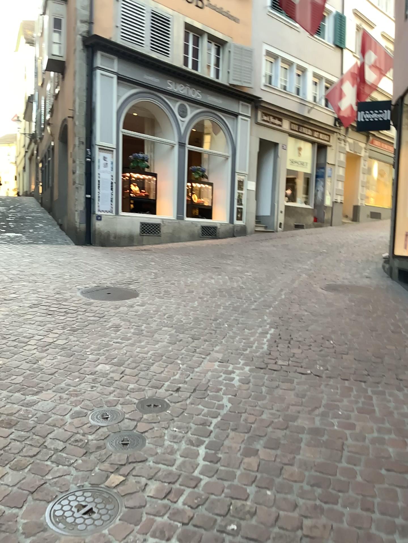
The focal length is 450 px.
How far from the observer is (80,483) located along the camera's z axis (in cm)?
199

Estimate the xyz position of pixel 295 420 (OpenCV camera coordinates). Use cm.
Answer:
(52, 87, 255)

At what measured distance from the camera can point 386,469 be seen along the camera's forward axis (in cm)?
210

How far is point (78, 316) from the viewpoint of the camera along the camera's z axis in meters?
4.35

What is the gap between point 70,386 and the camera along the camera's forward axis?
9.49ft

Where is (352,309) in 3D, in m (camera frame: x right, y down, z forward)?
(1.64, 0.48, 4.96)

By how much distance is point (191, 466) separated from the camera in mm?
2117

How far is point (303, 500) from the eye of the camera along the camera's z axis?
1.88 m

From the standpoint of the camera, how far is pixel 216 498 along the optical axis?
190 centimetres

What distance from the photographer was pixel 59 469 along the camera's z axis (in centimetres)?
208

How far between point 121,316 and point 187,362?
1280 mm

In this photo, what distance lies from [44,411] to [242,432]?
112 centimetres

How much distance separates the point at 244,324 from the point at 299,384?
57.5 inches

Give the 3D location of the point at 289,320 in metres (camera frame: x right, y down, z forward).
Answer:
(0.87, 0.56, 4.59)

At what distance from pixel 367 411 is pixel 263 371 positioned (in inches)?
32.5

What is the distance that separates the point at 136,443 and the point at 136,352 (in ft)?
4.23

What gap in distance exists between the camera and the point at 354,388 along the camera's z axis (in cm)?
295
